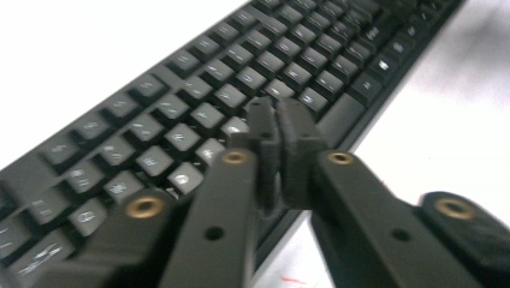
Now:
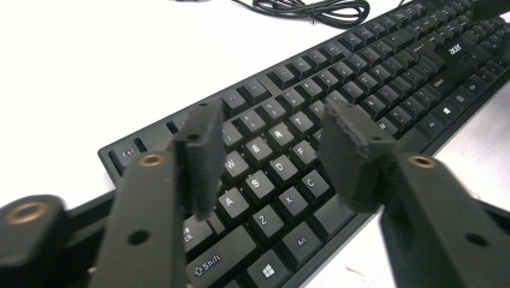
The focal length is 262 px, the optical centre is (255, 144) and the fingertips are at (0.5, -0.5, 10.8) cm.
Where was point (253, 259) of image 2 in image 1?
out of view
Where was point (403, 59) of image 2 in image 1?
[329, 12]
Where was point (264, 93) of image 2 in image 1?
[160, 88]
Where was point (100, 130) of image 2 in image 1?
out of view
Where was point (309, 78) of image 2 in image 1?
[216, 59]
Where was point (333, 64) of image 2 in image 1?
[245, 34]
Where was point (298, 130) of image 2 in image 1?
[204, 127]
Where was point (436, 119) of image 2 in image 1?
[371, 78]
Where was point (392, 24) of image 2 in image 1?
out of view
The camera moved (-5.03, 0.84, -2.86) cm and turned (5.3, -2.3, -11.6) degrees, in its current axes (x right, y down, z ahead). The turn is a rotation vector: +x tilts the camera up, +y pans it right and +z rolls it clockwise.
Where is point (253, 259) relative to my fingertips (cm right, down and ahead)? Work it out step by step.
Match in image 1: out of view, so can't triangulate
Estimated depth: about 13.5 cm
Right of the camera = (x - centre x) * depth / focal length = (253 - 255) * 13.5 / 262 = -0.1 cm
Down from the camera = (y - centre y) * depth / focal length = (259 - 144) * 13.5 / 262 = 5.9 cm
Offset = (right, down, depth) - fingertips = (-0.1, 5.9, 13.5) - (0.5, -0.5, 10.8) = (-0.6, 6.4, 2.7) cm
Between the fingers? no
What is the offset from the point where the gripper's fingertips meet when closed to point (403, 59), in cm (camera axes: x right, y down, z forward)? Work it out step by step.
Match in image 1: (329, 12)
Lens distortion: small
With the camera's turn undone = (329, 12) rotated by (-5.3, 2.3, 11.6) degrees = (360, 57)
Disparity in x = 360 - 403 = -43 px
Pixels from centre = 360 - 255 = 105 px
Depth = (focal length * move right - pixels from centre * move ahead) / disparity = (262 * (-5.03) - 105 * (-2.86)) / (-43) = (-1317.86 - (-300.3)) / (-43) = -1017.56 / (-43) = 23.7 cm
Right of the camera: about 13.6 cm
Down from the camera: about -7.8 cm
Offset = (right, down, depth) - fingertips = (13.6, -7.8, 23.7) - (0.5, -0.5, 10.8) = (13.1, -7.3, 12.9) cm
Between the fingers? no
